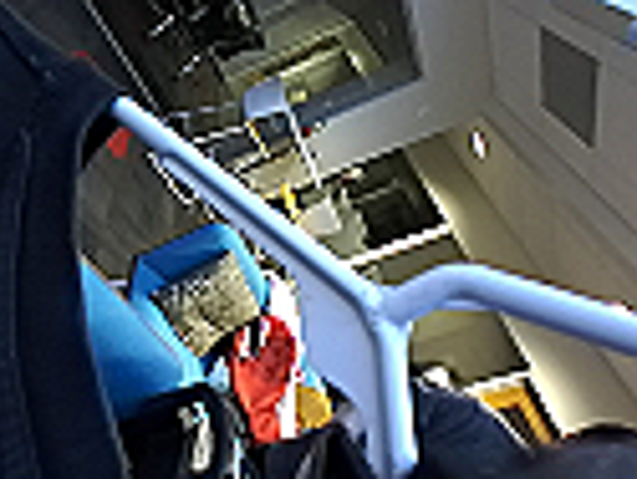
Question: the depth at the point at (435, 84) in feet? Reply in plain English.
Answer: The range from the camera to the point at (435, 84) is 12.8 feet.

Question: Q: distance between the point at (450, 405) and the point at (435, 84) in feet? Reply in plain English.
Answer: The straight-line distance between the point at (450, 405) and the point at (435, 84) is 11.3 feet.

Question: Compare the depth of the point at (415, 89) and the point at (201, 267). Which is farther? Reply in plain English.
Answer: Looking at the point at (415, 89) and the point at (201, 267), the one further back is the point at (415, 89).

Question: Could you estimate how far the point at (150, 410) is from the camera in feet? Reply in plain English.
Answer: Measured from the camera, the point at (150, 410) is 2.7 feet away.

